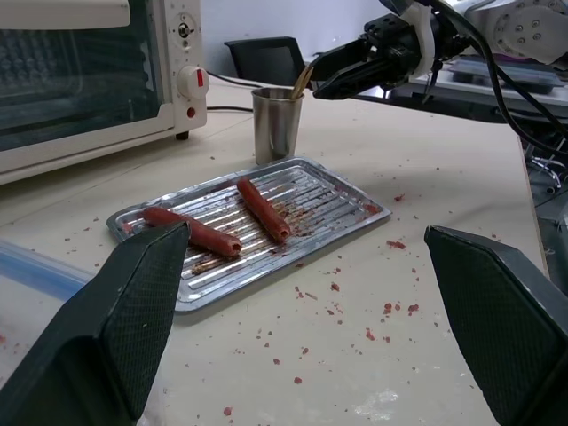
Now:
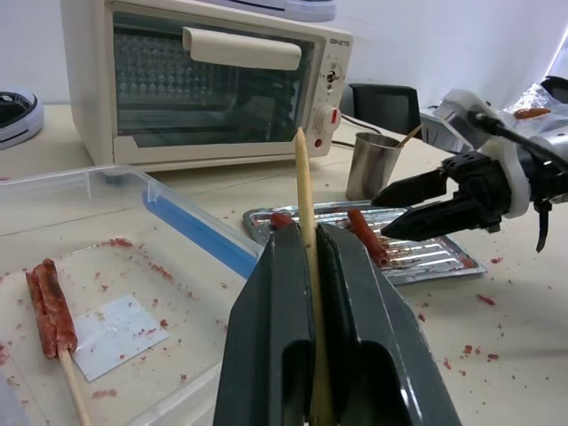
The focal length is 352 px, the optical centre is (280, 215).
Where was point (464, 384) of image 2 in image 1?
[390, 352]
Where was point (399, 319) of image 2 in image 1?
on the gripper
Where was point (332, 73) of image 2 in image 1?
[184, 26]
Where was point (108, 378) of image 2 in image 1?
out of view
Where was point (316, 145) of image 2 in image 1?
[189, 116]
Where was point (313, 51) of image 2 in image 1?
[151, 2]
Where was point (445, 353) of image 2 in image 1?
[366, 322]
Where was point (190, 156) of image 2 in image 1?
[20, 162]
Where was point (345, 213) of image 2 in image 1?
[235, 186]
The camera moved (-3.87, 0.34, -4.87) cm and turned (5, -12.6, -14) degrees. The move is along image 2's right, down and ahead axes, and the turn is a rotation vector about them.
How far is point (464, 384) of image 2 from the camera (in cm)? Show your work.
Match in image 1: (390, 352)
Lens distortion: small
Without the rotation = (390, 352) rotated by (-5, 12.6, 14) degrees = (442, 439)
Disparity in y = 439 - 384 = 55 px
Pixels from centre = 439 - 215 = 224 px
Depth = (focal length × move down - pixels from centre × move ahead) / disparity = (352 × 0.34 - 224 × (-4.87)) / 55 = (119.68 - (-1090.88)) / 55 = 1210.56 / 55 = 22.0 cm
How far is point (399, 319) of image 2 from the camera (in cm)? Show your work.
Match in image 1: it moves with the camera, so can't triangulate
Depth ≈ 6.4 cm
